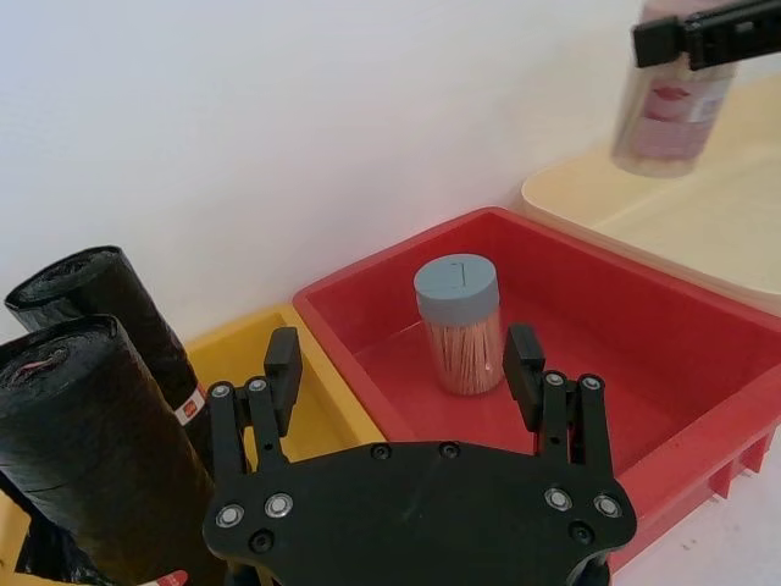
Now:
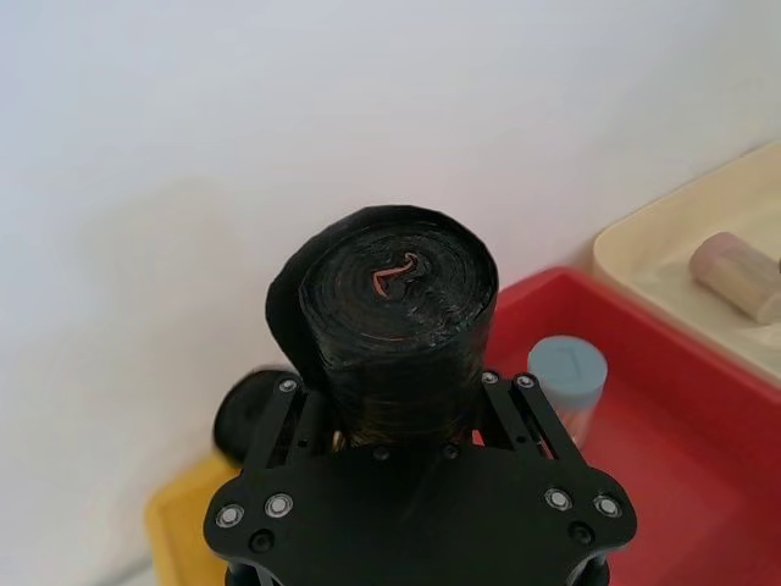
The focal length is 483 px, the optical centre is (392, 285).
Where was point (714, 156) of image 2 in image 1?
hidden
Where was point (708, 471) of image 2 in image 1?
[630, 396]
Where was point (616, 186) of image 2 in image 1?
[542, 125]
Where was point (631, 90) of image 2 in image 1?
[530, 18]
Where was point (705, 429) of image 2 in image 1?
[627, 350]
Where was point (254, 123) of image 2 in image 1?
[93, 28]
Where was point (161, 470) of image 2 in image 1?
hidden
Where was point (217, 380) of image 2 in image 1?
hidden
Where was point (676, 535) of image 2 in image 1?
hidden
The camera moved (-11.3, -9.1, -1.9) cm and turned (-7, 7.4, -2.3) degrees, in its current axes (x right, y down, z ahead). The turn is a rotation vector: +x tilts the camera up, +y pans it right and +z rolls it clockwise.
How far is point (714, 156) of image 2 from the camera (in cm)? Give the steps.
Match in image 1: hidden, so can't triangulate
Depth by eye ≈ 46.3 cm
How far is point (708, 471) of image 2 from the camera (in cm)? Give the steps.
Match in image 1: (630, 396)
Lens distortion: small
Corrected for the turn = (630, 396) rotated by (7, -7.4, 2.3) degrees = (550, 339)
Shift in x = 550 - 708 = -158 px
Pixels from centre = 550 - 392 = 158 px
Depth = (focal length · move right - pixels from centre · move ahead) / shift = (483 · (-11.3) - 158 · (-1.9)) / (-158) = (-5457.9 - (-300.2)) / (-158) = -5157.7 / (-158) = 32.6 cm
